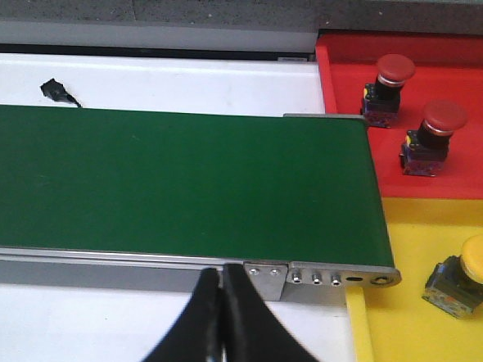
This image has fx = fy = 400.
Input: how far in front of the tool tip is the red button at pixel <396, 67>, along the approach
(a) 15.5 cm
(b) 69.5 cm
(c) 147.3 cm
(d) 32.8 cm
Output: (d) 32.8 cm
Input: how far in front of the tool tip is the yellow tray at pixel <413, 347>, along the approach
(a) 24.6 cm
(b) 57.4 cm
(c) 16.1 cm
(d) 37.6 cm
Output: (c) 16.1 cm
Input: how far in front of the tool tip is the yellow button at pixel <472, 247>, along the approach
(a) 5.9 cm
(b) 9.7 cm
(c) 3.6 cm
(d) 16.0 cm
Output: (d) 16.0 cm
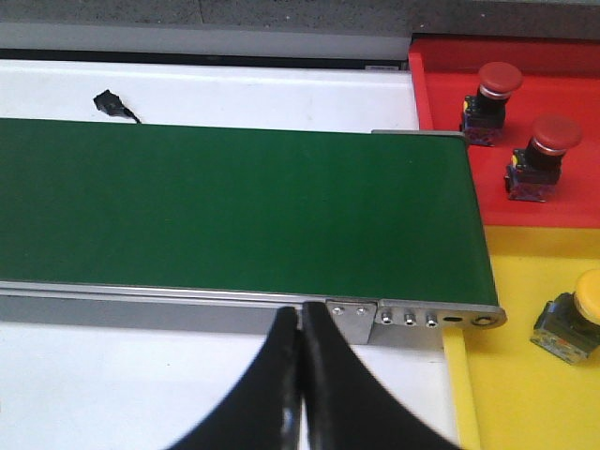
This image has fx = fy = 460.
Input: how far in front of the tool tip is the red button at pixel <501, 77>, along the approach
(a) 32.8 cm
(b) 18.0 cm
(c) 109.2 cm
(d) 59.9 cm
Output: (a) 32.8 cm
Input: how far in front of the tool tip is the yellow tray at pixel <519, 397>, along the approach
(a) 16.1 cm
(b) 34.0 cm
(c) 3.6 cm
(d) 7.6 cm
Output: (a) 16.1 cm
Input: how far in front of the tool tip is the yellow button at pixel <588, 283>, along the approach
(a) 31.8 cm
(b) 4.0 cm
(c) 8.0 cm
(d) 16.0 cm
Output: (d) 16.0 cm
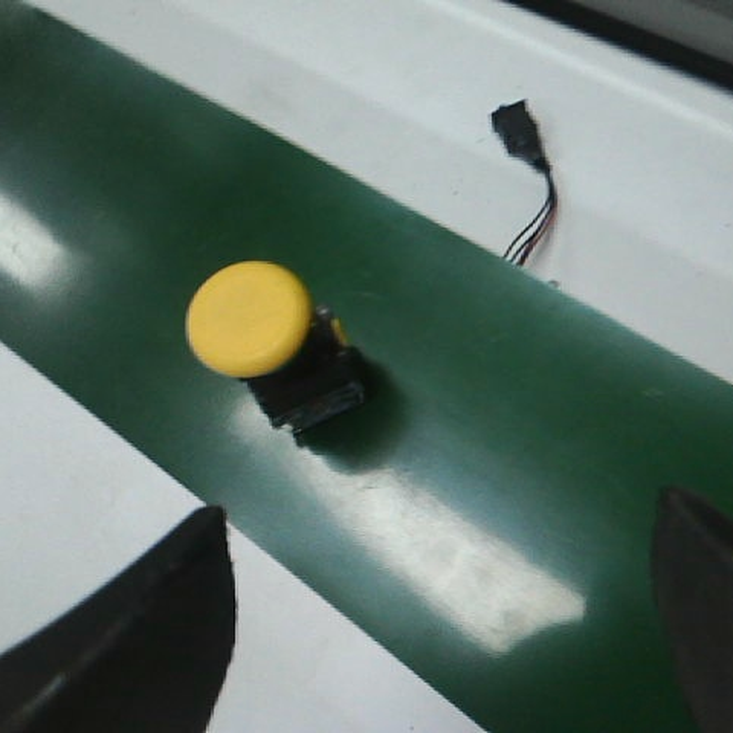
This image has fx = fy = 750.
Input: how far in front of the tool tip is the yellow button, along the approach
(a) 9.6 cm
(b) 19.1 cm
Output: (a) 9.6 cm
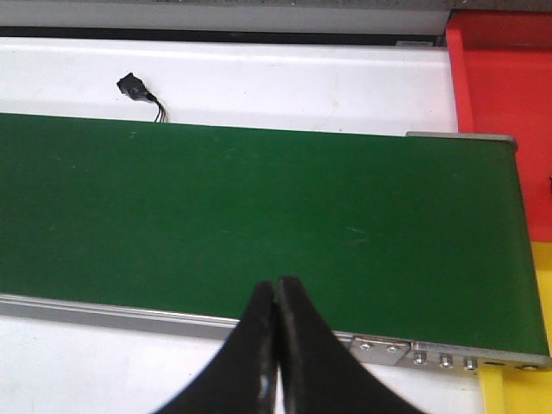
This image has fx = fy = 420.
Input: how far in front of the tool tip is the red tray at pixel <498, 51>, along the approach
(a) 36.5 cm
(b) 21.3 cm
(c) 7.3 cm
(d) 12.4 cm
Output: (a) 36.5 cm
